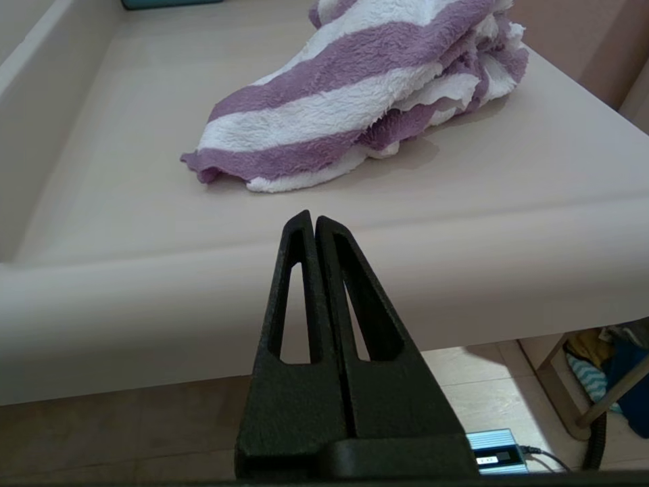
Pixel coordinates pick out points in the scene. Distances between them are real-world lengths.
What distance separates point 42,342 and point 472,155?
9.50 inches

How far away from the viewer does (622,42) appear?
56.8cm

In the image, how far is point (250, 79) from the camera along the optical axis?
32.7 centimetres

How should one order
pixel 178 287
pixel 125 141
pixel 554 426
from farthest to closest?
pixel 554 426 > pixel 125 141 > pixel 178 287

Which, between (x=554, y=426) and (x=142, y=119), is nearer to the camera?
(x=142, y=119)

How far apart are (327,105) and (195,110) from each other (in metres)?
0.125

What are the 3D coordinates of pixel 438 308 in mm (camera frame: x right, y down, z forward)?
(54, 31, 214)

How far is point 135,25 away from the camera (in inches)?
15.96

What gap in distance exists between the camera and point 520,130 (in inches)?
10.90

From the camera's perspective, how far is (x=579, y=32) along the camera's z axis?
1.852 feet

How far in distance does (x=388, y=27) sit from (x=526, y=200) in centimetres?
11.1

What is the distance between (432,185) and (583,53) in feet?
1.589

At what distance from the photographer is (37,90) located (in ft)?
0.835

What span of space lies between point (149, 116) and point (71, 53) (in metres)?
0.086

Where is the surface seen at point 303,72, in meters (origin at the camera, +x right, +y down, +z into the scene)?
(-0.011, -0.087, 0.221)

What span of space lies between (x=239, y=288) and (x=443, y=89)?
144mm

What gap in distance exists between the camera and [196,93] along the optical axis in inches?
12.35

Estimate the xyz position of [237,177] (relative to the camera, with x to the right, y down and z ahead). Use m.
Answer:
(-0.049, -0.037, 0.239)

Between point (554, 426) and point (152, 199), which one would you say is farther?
point (554, 426)

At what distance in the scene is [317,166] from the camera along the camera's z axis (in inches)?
8.90

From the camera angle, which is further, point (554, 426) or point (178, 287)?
point (554, 426)

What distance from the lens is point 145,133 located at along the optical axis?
279mm

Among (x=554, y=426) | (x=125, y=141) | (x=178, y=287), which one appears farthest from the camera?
(x=554, y=426)
